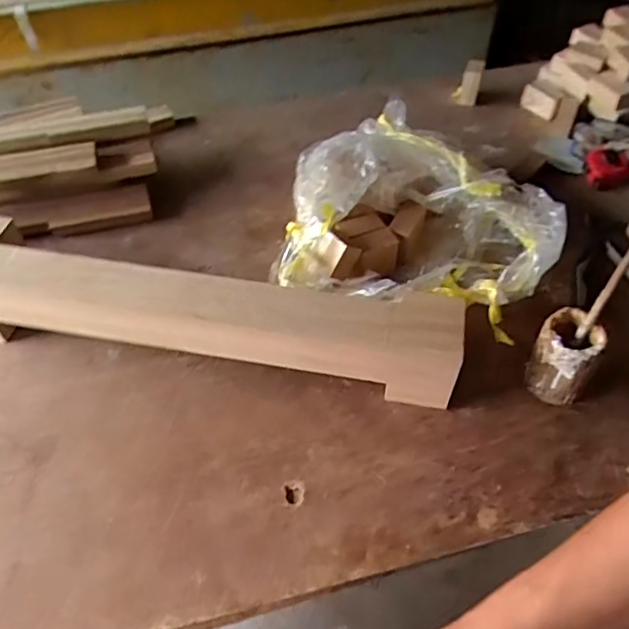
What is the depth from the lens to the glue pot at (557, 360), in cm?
63.1
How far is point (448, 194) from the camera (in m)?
0.686
